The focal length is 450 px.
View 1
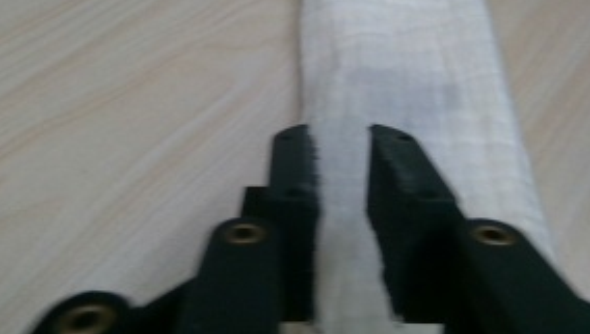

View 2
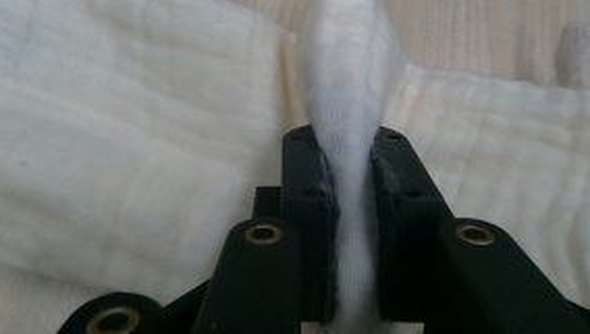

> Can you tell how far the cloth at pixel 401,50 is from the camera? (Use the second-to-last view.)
~180 millimeters
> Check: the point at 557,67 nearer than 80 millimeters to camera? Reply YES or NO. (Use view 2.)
NO
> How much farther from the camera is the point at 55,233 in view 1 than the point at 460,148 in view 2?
23 millimeters
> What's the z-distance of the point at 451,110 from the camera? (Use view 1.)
~169 millimeters
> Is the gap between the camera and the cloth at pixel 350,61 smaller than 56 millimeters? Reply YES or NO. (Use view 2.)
NO
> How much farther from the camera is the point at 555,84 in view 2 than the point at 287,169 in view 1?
48 millimeters
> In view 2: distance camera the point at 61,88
~122 millimeters
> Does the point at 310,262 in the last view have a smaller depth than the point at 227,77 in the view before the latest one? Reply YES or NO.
YES
